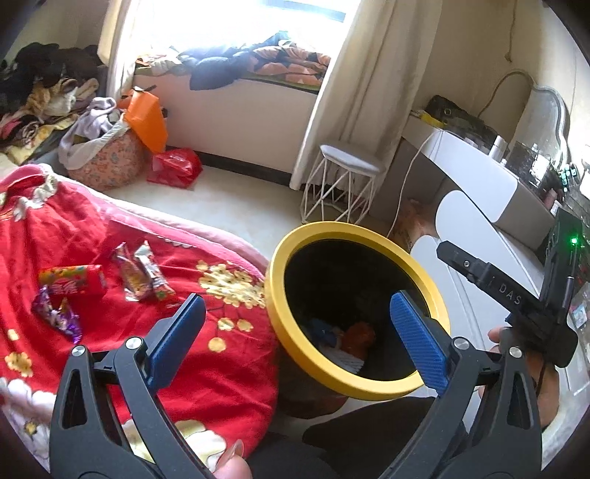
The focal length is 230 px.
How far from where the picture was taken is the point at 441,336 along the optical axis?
69 mm

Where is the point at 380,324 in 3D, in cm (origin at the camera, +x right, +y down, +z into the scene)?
(15.4, 16.1, 36.5)

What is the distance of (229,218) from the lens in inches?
44.09

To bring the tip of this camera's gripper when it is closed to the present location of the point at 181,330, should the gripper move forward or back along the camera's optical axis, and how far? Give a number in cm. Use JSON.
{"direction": "back", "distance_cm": 4.9}

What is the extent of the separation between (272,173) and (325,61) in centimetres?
79.3

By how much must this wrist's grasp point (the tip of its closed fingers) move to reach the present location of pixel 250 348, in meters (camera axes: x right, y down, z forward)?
(-0.044, 0.079, 0.072)

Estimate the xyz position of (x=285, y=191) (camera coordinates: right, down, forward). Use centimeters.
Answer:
(-6.2, -27.7, 142.7)

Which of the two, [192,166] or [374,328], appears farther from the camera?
[192,166]

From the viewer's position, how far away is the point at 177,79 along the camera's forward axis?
1062mm

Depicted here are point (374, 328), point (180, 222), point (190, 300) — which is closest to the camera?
point (190, 300)

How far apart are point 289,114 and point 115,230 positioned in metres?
1.205

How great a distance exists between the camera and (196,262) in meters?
0.252

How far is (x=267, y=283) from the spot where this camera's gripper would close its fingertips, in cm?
10.6

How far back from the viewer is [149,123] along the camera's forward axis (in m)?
1.016

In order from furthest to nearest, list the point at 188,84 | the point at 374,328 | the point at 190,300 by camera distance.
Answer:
the point at 188,84 > the point at 374,328 > the point at 190,300

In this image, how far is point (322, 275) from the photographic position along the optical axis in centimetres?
37.1

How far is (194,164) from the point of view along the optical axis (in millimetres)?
1276

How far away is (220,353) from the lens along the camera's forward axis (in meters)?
0.178

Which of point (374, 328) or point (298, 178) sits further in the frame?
point (298, 178)

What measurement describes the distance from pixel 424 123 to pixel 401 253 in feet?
2.819

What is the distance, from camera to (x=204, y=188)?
1.250 meters

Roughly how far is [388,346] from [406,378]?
0.160 meters

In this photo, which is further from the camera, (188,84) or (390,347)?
(188,84)

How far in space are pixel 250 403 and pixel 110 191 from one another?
4.573ft

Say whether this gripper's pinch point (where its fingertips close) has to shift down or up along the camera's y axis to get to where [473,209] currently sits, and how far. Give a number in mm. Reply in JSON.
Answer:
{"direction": "up", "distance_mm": 106}

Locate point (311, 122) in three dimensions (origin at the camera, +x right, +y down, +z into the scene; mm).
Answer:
(77, -537, 993)

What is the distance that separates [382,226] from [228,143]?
1.130m
